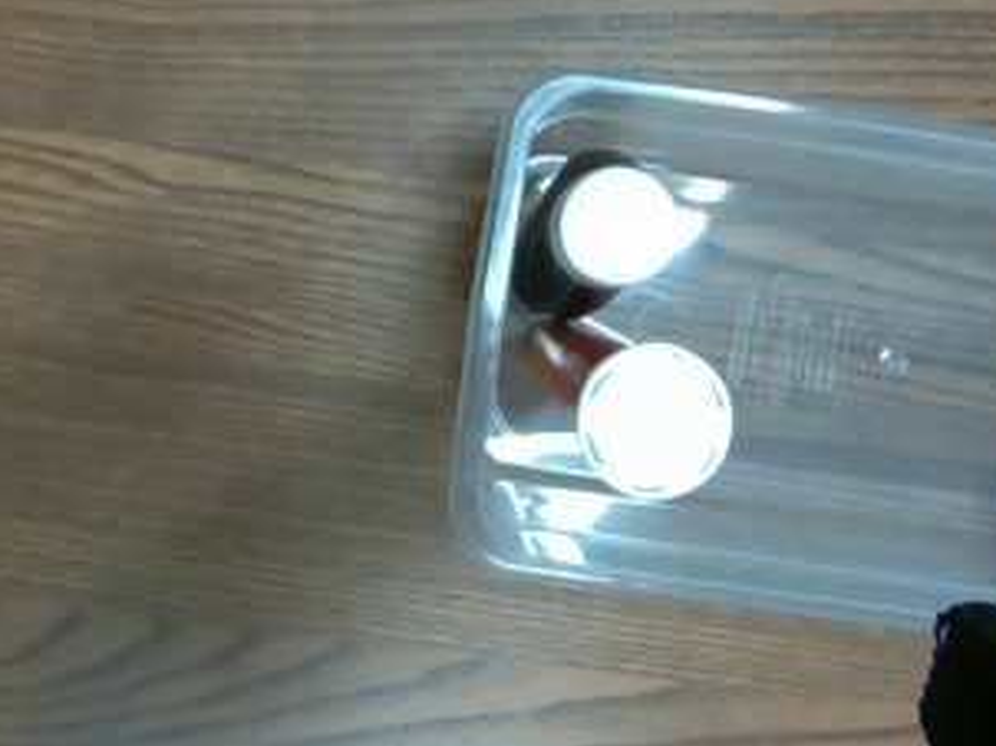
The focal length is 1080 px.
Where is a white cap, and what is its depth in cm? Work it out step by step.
Position in the image: (654, 404)
Opposite edges: (578, 420), (730, 420)
Span in pixels = 730 - 578 = 152 px
Actual span ~ 3.3 cm
Depth = focal length * actual span / span in pixels = 1080 * 3.3 / 152 = 23.4 cm
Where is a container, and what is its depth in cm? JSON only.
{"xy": [865, 278], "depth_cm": 38.1}
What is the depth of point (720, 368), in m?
0.38
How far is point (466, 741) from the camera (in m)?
0.38
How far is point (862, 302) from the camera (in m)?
0.38
